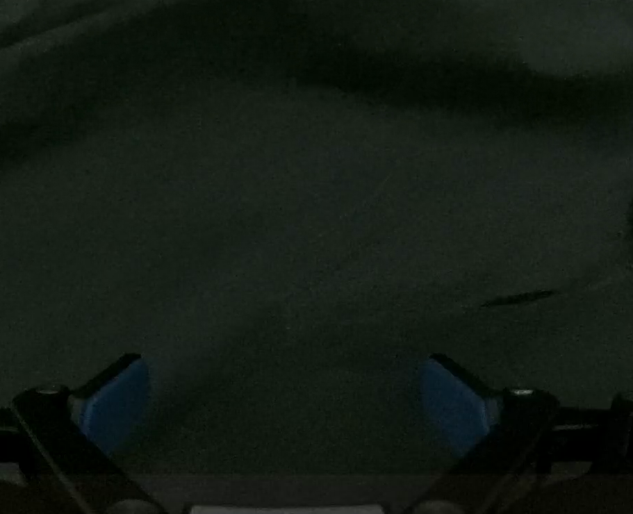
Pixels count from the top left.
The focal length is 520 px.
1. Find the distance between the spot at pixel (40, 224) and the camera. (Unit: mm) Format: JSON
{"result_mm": 228}
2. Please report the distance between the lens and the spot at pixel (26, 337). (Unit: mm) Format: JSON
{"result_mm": 218}
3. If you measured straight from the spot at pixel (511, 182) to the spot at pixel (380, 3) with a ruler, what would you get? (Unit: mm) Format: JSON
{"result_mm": 99}
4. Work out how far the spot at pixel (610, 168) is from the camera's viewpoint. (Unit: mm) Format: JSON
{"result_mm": 218}
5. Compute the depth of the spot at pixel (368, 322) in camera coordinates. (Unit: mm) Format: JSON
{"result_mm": 212}
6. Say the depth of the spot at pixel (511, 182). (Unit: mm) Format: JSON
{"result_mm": 220}
